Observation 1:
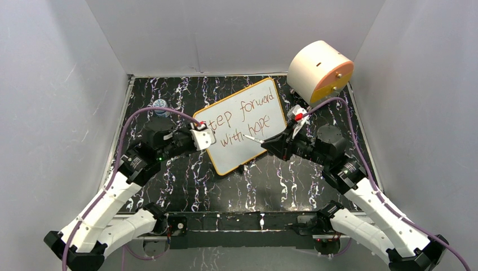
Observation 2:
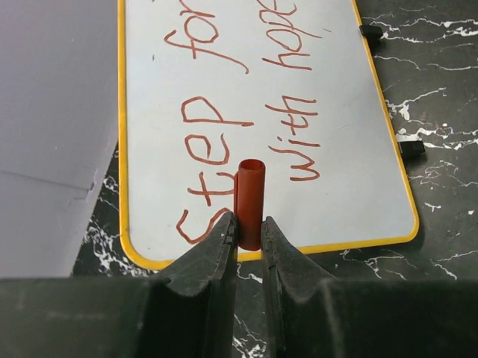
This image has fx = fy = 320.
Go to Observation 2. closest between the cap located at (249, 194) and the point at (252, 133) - The cap located at (249, 194)
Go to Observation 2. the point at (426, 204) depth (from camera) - 0.33 m
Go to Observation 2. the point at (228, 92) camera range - 0.29 m
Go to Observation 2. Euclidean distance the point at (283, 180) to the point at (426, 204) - 0.17 m
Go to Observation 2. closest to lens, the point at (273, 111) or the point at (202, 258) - The point at (202, 258)
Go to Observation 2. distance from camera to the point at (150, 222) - 0.23 m
